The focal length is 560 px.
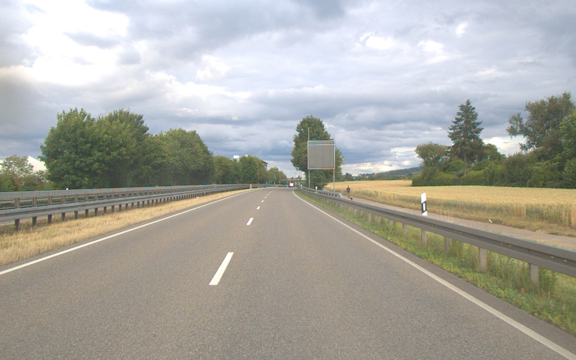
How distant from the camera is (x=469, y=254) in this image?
11.5 metres

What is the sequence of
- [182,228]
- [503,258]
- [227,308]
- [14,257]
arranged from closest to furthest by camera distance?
[227,308], [503,258], [14,257], [182,228]

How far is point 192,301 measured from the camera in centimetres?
700

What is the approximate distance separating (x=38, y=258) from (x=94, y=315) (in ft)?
16.7

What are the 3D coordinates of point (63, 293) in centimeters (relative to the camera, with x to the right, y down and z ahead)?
(-300, 144, 742)

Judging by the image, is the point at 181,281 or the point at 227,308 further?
the point at 181,281

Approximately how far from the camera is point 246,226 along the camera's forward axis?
747 inches

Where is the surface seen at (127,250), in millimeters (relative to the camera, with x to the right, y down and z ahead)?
(-3510, 1469, 12169)

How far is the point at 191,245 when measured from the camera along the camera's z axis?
1309cm

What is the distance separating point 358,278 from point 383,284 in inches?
21.1

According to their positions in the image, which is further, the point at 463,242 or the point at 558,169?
the point at 558,169

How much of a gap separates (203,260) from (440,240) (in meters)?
6.18

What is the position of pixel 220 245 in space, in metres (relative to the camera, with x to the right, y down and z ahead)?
(-1.59, 1.48, 13.23)

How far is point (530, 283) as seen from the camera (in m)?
8.18

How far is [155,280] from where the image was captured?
27.6ft

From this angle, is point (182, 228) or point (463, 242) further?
point (182, 228)

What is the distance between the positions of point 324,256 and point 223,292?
13.2 ft

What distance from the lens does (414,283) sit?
848 centimetres

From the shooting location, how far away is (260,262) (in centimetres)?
1062

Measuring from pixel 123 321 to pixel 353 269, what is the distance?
468cm

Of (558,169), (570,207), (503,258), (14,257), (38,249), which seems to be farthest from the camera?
(558,169)

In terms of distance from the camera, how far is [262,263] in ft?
33.8

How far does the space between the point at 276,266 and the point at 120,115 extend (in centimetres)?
7022
